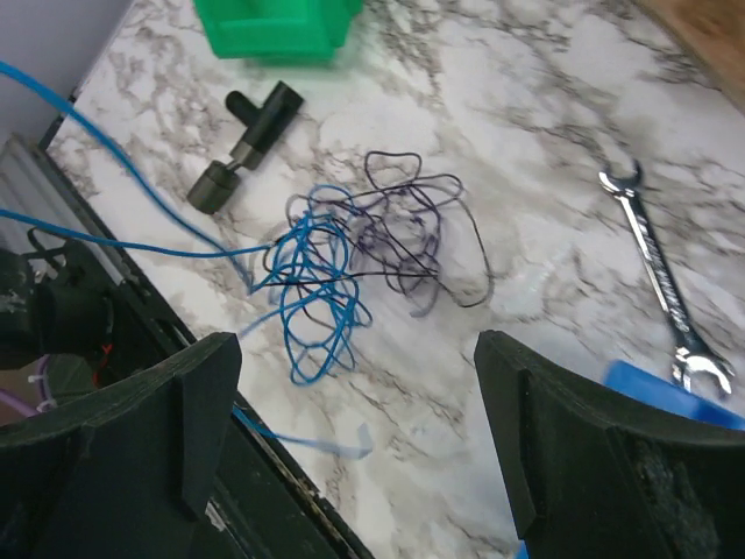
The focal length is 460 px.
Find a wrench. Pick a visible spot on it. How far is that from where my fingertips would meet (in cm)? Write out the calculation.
Where the fingertips would meet: pixel (356, 342), depth ≈ 14.9 cm
Wrench: pixel (694, 358), depth ≈ 25.5 cm
Forward = object depth - fingertip depth = 25.5 - 14.9 = 10.6 cm
Right of the fingertips ≈ 18.6 cm
Down from the fingertips ≈ 2.3 cm
Distance = √(forward² + right² + down²) = √(10.6² + 18.6² + 2.3²) = 21.5 cm
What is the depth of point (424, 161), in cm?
33.7
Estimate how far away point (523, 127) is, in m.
0.311
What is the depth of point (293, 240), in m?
0.372
